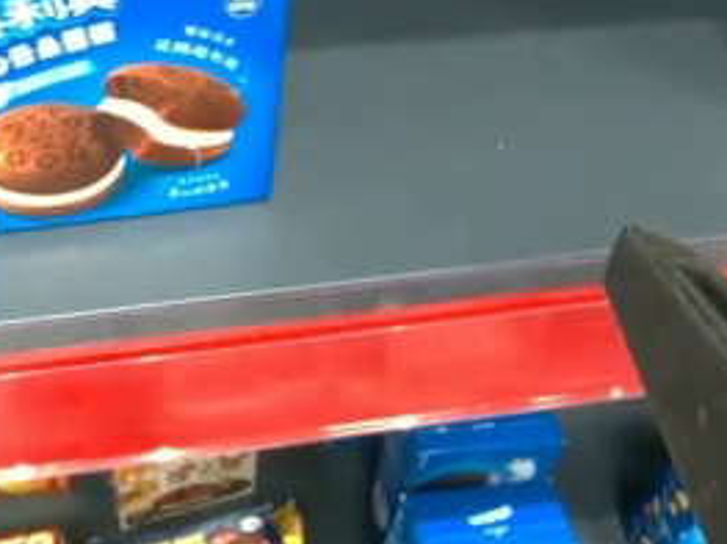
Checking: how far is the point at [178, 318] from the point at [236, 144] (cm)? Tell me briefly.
It's about 6 cm.

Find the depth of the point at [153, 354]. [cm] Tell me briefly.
Depth: 26 cm.

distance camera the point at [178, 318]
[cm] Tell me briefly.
26 cm from the camera.

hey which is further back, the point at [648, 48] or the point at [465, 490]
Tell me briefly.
The point at [465, 490] is deeper.

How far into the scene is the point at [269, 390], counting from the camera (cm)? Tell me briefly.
The camera is 27 cm from the point at [269, 390].

